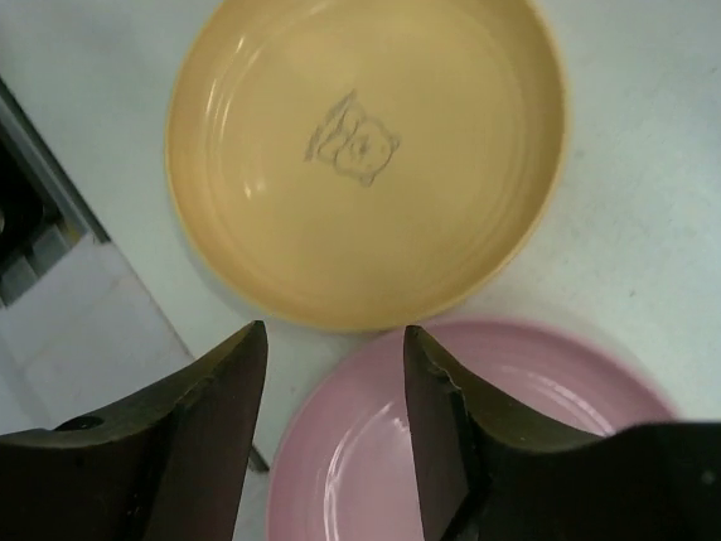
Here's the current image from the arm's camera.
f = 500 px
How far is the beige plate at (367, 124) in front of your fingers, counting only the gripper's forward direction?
14.2 centimeters.

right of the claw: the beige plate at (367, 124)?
Yes.

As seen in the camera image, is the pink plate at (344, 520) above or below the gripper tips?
Below.

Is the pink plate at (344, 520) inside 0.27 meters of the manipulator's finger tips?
Yes.

